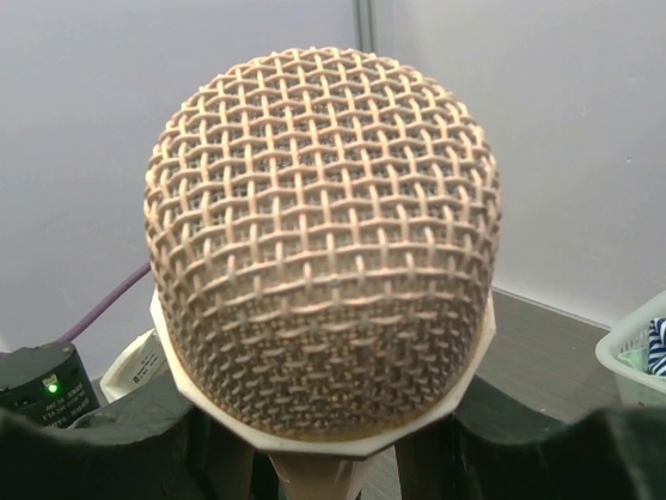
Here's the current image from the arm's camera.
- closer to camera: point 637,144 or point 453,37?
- point 637,144
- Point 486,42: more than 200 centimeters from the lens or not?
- no
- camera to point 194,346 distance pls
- 6.6 centimeters
